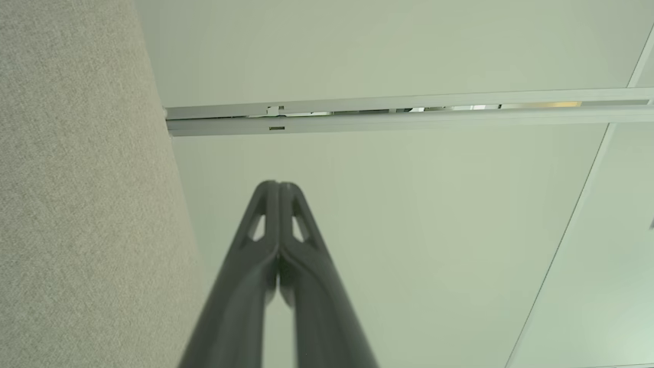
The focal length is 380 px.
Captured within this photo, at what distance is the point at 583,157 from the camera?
2.903 ft

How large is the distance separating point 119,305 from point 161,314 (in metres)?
0.10

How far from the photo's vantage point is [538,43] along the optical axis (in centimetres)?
74.6

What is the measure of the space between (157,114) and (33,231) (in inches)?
9.41

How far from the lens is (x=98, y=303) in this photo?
253mm

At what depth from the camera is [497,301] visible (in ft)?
3.69

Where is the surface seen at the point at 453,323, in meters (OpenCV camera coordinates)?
(0.368, 0.410, 1.171)

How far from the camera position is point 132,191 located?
12.39 inches

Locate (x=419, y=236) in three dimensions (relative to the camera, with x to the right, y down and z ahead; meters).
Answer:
(0.231, 0.133, 0.996)

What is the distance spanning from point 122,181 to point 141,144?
5.9 centimetres

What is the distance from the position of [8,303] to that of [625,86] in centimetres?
100.7

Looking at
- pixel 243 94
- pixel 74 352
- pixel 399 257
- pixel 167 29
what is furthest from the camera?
pixel 399 257

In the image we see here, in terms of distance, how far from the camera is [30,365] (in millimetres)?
185

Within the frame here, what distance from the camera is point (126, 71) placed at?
312 millimetres

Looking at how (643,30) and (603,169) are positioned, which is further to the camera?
(603,169)

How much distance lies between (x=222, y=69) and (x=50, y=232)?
59.8 cm

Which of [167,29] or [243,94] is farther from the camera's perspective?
[243,94]

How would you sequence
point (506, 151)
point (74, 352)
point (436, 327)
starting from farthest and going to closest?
point (436, 327) > point (506, 151) > point (74, 352)

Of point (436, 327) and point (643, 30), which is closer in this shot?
point (643, 30)

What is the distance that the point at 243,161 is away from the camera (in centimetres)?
86.4

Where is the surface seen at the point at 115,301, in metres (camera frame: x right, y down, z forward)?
(-0.169, 0.095, 0.278)

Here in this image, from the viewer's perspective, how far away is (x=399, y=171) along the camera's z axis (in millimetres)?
893

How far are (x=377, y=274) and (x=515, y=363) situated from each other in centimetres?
60.3
